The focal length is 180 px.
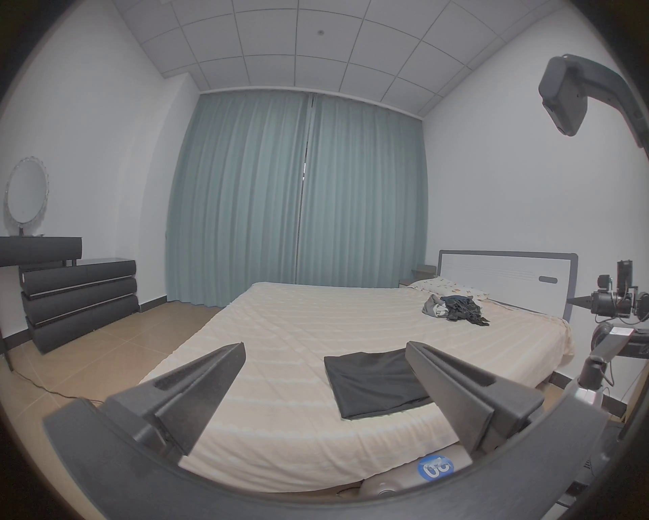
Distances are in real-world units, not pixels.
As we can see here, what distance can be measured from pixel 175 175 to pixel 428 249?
339.6 cm

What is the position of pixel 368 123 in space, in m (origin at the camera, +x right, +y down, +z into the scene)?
(0.614, -1.840, 1.967)

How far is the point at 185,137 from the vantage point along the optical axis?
5.361 ft

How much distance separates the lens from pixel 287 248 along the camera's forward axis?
192.6 cm

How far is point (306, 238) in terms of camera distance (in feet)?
6.40

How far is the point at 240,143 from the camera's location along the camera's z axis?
1759 mm

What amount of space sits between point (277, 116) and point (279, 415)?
2.64 metres

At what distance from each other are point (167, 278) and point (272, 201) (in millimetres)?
1605

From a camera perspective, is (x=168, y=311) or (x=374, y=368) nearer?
(x=374, y=368)

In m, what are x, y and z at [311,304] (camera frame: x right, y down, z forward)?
(-0.073, 0.273, 1.068)

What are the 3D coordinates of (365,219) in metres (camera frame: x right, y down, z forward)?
(0.507, -0.480, 2.031)

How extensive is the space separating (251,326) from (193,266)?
1.67 meters

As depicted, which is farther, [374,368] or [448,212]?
[448,212]

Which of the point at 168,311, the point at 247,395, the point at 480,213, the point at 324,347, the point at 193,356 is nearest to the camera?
the point at 247,395

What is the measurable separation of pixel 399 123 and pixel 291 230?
7.201ft

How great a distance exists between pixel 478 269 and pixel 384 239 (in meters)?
1.09

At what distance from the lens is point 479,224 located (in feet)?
4.39

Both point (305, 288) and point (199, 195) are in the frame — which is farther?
point (199, 195)

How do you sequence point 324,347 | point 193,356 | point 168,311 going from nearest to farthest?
point 193,356 → point 324,347 → point 168,311

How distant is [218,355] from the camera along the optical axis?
75 mm

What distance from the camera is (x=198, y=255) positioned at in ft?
5.83

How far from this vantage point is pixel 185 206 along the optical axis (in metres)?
1.72

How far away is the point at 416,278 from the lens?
216.9 cm
